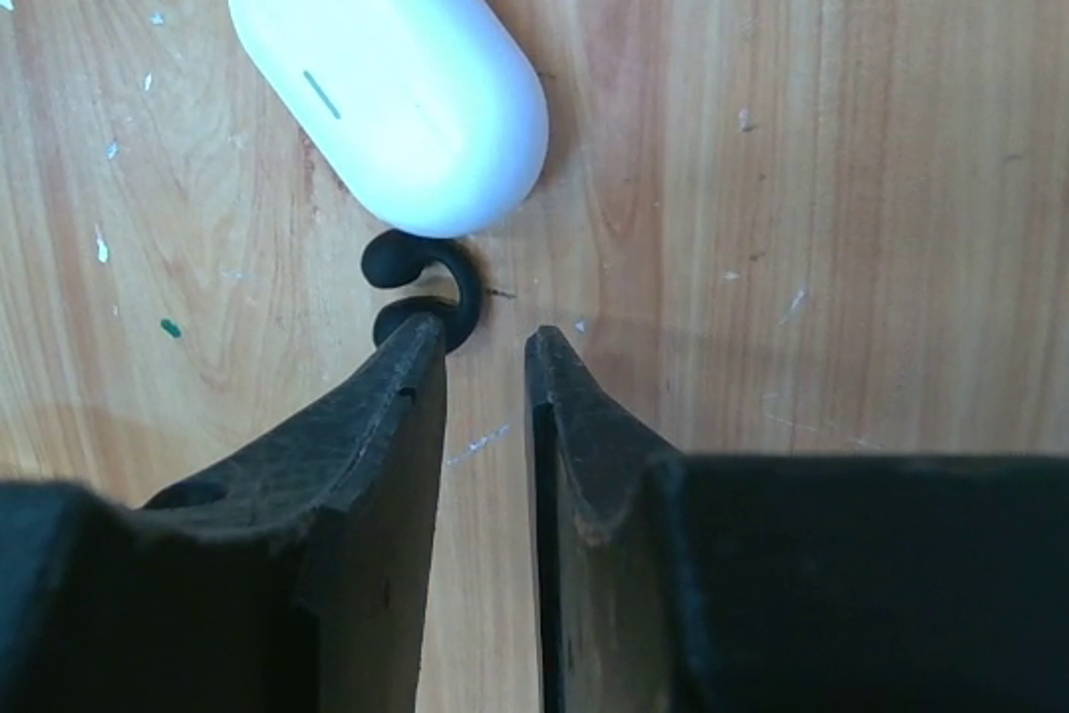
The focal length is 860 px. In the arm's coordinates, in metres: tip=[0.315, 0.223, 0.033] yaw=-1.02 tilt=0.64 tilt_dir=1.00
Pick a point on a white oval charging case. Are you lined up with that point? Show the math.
White oval charging case: at (374, 38)
Going straight down, the gripper lands at: (518, 299)
Error right in the picture ≈ -0.015 m
Error up in the picture ≈ 0.052 m
Picture right, in the arm's axes = (cos(yaw), sin(yaw)) = (cos(-1.02), sin(-1.02)) = (0.523, -0.852)
Picture up, in the arm's axes = (-sin(yaw), cos(yaw)) = (0.852, 0.523)
Move = error right × picture right + error up × picture up = -0.015 × (0.523, -0.852) + 0.052 × (0.852, 0.523) = (0.036, 0.040) m
Goal = tip + move = (0.315, 0.223) + (0.036, 0.040) = (0.351, 0.263) m
Distance to move = √(0.036² + 0.040²) = 0.054 m
Lined up (within 0.02 m)? 0.054 ≥ 0.02, so no
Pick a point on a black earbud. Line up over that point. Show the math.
Black earbud: at (398, 253)
Going straight down, the gripper lands at: (518, 299)
Error right in the picture ≈ -0.023 m
Error up in the picture ≈ 0.008 m
Picture right, in the arm's axes = (cos(yaw), sin(yaw)) = (cos(-1.02), sin(-1.02)) = (0.523, -0.852)
Picture up, in the arm's axes = (-sin(yaw), cos(yaw)) = (0.852, 0.523)
Move = error right × picture right + error up × picture up = -0.023 × (0.523, -0.852) + 0.008 × (0.852, 0.523) = (-0.005, 0.024) m
Goal = tip + move = (0.315, 0.223) + (-0.005, 0.024) = (0.310, 0.247) m
Distance to move = √((-0.005)² + 0.024²) = 0.025 m
Already lined up (within 0.02 m)? 0.025 ≥ 0.02, so no
